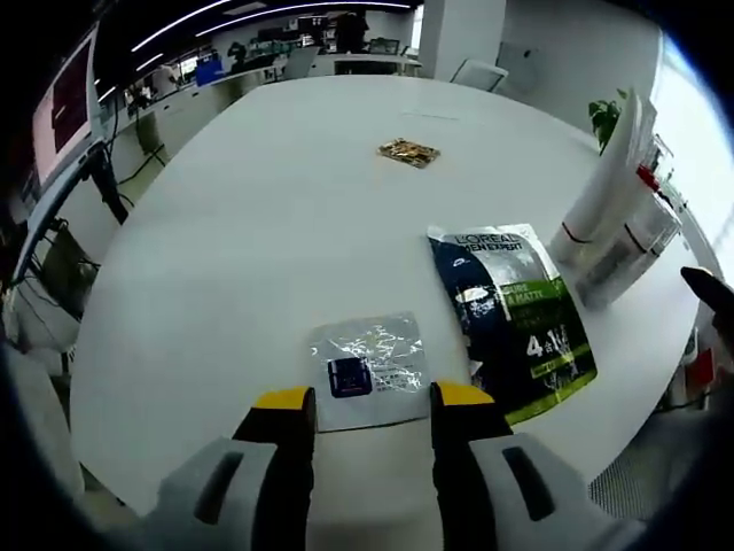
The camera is 13.9 cm above the table.
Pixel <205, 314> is 0.0 cm above the table.
